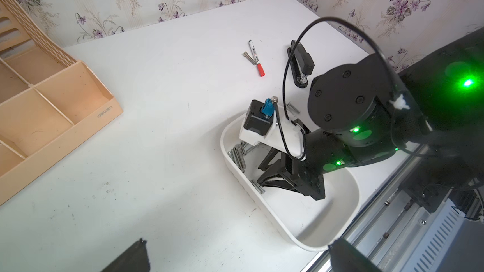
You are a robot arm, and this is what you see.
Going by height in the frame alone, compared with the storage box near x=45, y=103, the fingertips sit lower.
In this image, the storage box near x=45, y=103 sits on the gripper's left.
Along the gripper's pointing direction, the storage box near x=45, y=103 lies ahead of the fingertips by 26 cm.
